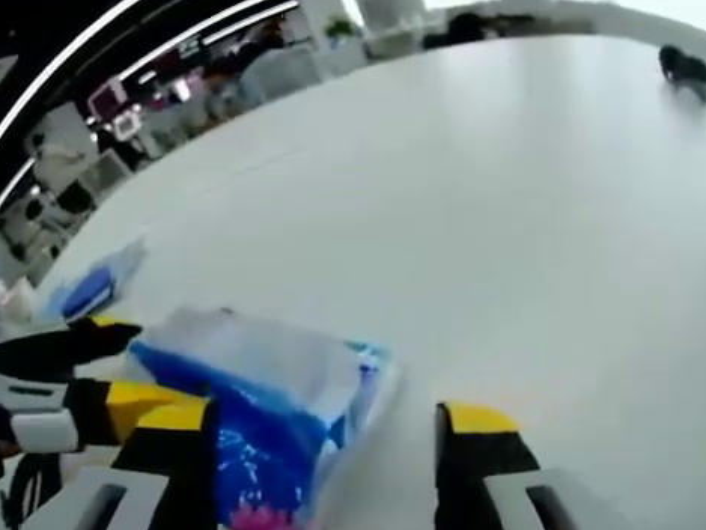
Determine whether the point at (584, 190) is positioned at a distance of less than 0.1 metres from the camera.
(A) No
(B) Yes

A

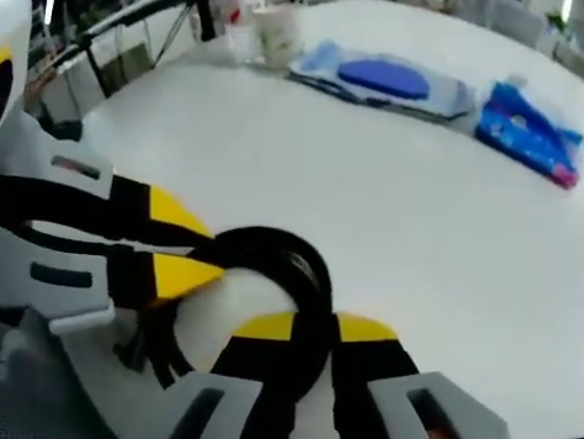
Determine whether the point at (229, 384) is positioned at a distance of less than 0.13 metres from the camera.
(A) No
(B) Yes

B

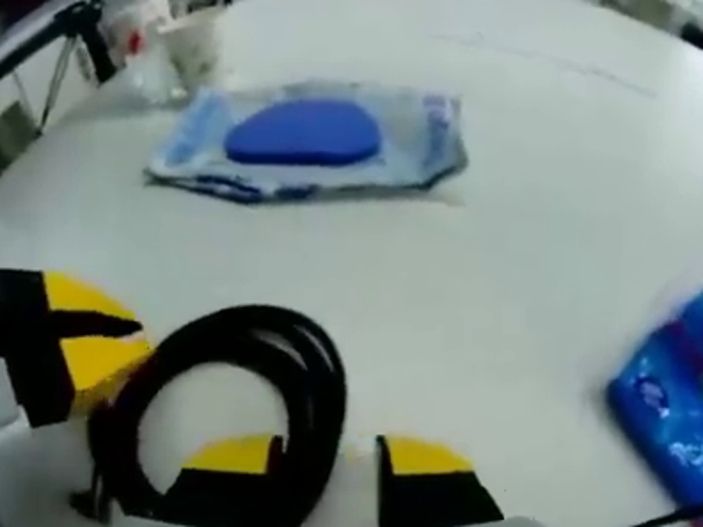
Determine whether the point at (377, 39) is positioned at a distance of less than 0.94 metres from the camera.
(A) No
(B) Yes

B

